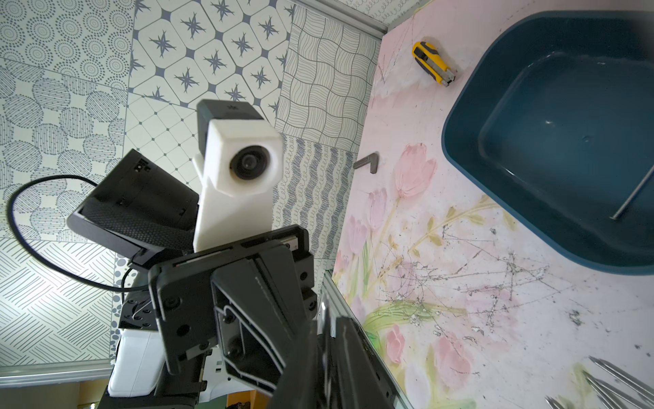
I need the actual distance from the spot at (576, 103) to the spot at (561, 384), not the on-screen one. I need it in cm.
About 27.5 cm
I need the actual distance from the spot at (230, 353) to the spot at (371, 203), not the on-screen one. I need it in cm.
About 50.5 cm
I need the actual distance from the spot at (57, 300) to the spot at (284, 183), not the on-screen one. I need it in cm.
About 62.3 cm
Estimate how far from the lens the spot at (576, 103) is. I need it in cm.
About 24.7 cm
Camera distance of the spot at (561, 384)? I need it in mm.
About 234 mm
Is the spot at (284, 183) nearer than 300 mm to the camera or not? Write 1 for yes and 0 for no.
0
